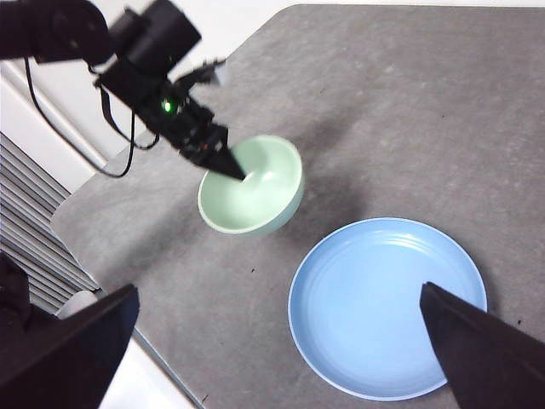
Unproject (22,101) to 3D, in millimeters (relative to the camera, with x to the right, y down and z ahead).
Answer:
(-818, -324, 1227)

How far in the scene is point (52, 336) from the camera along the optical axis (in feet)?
0.288

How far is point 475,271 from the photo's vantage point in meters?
0.380

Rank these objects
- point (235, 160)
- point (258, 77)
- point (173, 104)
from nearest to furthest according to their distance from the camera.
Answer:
point (173, 104)
point (235, 160)
point (258, 77)

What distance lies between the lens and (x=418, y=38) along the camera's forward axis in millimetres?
699

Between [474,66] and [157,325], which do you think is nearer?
[157,325]

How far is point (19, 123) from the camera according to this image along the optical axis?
1.251 m

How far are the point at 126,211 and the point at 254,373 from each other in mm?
394

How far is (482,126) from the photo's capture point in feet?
1.713

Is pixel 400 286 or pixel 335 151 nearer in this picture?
pixel 400 286

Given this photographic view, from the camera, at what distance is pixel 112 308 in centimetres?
10.6

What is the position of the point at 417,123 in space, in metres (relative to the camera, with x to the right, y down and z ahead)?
(0.204, -0.119, 0.569)

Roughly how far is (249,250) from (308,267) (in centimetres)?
10.5

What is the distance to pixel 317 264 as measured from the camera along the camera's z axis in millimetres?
458

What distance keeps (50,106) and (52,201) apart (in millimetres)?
338

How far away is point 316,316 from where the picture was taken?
427mm

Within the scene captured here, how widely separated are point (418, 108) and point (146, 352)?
51.5cm

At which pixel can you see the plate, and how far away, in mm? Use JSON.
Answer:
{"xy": [387, 308], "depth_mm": 409}

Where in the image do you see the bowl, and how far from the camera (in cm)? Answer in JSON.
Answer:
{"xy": [256, 187], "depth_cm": 49.8}
